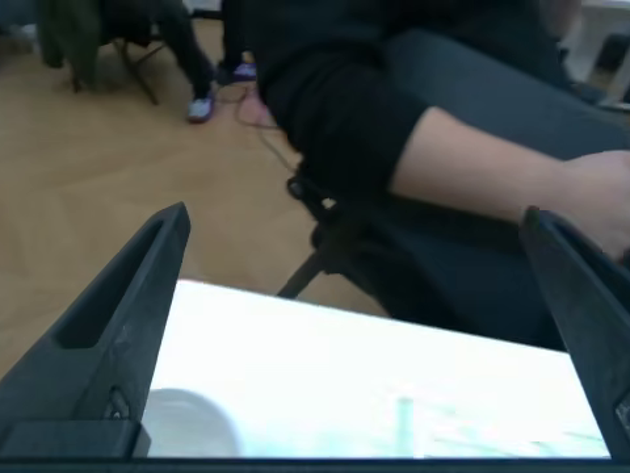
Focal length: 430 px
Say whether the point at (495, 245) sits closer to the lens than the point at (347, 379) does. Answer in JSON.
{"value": false}
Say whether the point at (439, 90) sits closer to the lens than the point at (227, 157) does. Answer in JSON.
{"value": true}
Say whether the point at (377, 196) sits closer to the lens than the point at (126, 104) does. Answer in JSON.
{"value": true}
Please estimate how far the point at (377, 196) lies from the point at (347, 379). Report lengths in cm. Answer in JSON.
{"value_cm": 21.8}
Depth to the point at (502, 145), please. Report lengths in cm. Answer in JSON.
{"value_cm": 37.8}
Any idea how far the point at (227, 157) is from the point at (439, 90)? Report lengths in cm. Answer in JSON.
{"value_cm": 128.5}
